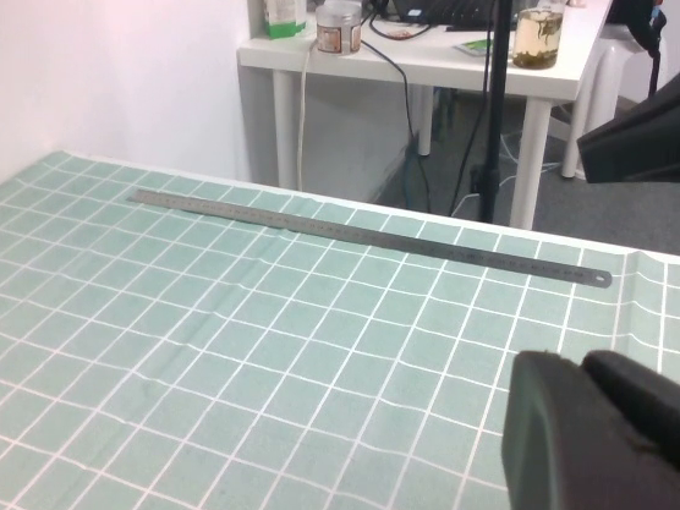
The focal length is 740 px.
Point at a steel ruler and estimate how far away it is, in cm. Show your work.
Pixel: (374, 234)
Edge pixels: (131, 194), (611, 281)
Size in the image = √((611 − 131)² + (281 − 194)²) = 488 px
Actual size ≈ 52.5 cm
Distance = focal length × actual size / size in the image = 740 × 52.5 / 488 = 79.6 cm
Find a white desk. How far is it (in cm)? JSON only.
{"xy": [423, 62], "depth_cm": 128.7}
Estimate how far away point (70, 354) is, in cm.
64.0
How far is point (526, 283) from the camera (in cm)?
69.4
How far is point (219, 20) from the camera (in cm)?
131.4
